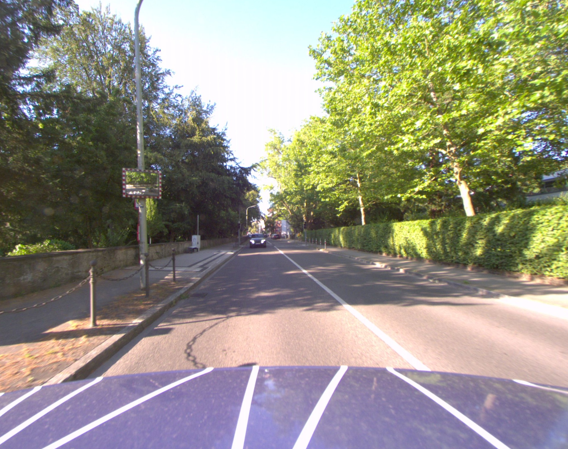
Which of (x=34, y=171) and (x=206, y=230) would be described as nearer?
(x=34, y=171)

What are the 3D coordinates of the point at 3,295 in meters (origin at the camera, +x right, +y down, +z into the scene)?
(-6.19, 1.52, 4.84)

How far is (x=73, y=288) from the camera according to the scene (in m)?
6.77

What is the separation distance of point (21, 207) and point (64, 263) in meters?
1.81

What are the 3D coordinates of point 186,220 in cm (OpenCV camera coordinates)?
(-1000, -43, 2421)

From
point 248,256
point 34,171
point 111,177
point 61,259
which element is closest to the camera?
point 34,171

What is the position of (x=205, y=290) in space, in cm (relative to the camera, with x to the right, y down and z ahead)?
(-259, 202, 760)

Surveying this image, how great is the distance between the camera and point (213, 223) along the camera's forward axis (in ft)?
120

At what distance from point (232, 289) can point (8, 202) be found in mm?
6324

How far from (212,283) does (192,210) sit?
21877mm

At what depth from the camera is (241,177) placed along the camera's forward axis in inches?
1367

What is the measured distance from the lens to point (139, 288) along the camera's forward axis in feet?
20.5

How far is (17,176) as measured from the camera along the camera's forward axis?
5641mm

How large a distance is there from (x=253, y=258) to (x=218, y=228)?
76.5 ft

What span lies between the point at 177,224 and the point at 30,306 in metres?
18.0

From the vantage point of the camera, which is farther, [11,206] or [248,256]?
[248,256]

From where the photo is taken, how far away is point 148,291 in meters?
6.97

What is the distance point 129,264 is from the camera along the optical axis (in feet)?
33.7

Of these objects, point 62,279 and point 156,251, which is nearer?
point 62,279

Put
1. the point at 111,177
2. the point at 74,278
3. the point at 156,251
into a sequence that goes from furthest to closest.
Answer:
the point at 156,251
the point at 111,177
the point at 74,278

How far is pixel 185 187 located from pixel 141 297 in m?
17.8

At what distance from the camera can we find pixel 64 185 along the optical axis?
28.4 ft

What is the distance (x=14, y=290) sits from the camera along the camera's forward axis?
5093mm
